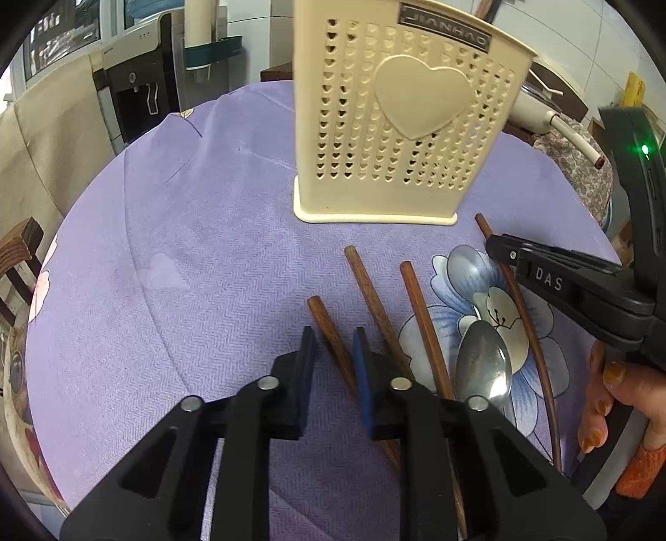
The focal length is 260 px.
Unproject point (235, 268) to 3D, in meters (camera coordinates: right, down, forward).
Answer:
(-0.061, -0.001, 0.152)

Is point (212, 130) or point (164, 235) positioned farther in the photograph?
point (212, 130)

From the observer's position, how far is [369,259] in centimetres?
16.5

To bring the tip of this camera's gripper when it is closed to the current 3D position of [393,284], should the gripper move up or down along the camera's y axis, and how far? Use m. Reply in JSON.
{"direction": "up", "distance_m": 0.025}

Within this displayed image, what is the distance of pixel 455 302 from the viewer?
0.150m

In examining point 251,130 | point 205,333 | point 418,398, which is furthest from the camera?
point 251,130

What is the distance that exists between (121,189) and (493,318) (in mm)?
355

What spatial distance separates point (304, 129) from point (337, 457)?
16.7 cm

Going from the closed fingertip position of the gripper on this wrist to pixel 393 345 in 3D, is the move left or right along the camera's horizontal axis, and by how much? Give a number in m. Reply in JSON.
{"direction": "right", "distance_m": 0.033}

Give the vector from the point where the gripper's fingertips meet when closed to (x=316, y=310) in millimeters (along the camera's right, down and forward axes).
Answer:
(-9, -12, 8)

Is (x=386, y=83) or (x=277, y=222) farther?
(x=277, y=222)

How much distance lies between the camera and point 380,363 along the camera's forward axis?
0.300ft

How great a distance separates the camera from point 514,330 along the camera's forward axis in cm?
13.9

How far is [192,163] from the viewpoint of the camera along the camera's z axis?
0.219m

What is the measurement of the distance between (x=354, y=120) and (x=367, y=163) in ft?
0.104

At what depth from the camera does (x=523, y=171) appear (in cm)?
27.7

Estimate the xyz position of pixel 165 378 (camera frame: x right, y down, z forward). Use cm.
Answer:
(-8.9, 5.8, 10.7)

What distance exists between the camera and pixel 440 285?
0.516 feet

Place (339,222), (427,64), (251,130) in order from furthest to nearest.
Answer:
1. (251,130)
2. (339,222)
3. (427,64)

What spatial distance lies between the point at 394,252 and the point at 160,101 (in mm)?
758

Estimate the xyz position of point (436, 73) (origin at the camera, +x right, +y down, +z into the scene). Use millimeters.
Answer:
(53, -100, 94)

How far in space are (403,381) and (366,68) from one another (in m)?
0.136

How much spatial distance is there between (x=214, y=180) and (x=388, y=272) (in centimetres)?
16.8

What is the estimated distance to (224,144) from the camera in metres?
0.242

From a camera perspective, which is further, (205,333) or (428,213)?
(428,213)

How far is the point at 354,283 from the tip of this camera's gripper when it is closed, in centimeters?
3.7

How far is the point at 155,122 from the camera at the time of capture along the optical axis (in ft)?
1.780
